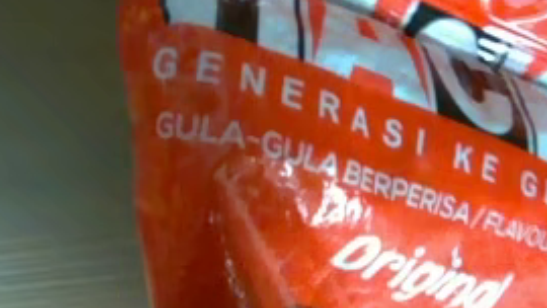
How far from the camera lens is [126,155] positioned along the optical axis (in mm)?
139

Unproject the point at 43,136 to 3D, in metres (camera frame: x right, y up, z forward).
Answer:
(-0.049, 0.004, 0.137)

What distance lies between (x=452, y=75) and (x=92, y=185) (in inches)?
3.08

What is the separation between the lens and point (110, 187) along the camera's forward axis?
0.465 ft

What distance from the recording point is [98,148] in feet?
0.454

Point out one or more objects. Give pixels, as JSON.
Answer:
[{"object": "red sachet", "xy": [408, 165]}]

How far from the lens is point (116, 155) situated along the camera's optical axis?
13.9 centimetres

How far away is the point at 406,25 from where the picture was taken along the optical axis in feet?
0.370

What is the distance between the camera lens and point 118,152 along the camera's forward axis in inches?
5.46

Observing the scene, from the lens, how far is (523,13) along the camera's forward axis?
117mm

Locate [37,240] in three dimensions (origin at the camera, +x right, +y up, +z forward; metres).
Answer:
(-0.054, -0.020, 0.147)

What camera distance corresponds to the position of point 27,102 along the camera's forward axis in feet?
0.441
